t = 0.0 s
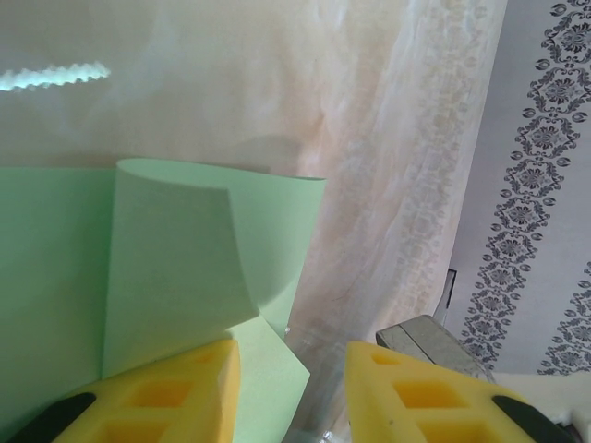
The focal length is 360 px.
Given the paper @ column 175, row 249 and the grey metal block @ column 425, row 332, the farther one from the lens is the grey metal block.
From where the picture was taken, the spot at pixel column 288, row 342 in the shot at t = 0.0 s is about 14 centimetres away.
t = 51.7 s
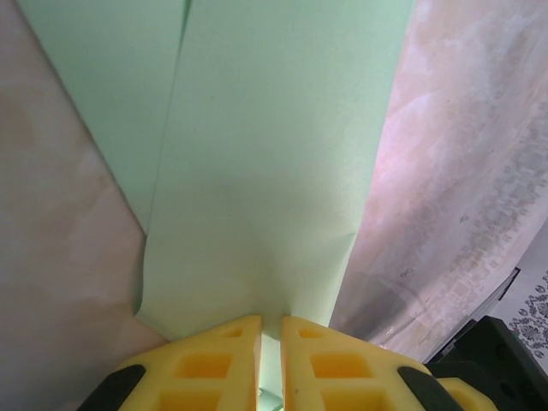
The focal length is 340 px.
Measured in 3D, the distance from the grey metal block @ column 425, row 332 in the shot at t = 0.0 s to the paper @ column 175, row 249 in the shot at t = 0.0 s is 9 centimetres.
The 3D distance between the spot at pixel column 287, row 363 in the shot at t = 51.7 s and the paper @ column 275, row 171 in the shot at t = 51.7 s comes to 4 centimetres.
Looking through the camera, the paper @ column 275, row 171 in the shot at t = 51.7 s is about 7 centimetres away.
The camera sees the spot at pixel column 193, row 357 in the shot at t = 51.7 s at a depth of 7 centimetres.
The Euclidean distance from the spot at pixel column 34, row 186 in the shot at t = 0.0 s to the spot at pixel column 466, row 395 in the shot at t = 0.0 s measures 8 centimetres.
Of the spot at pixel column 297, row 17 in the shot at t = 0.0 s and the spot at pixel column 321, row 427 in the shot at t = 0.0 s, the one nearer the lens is the spot at pixel column 297, row 17 in the shot at t = 0.0 s.
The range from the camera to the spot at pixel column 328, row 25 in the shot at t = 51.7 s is 6 centimetres.
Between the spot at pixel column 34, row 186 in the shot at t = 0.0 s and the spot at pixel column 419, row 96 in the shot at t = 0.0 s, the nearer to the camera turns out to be the spot at pixel column 34, row 186 in the shot at t = 0.0 s.
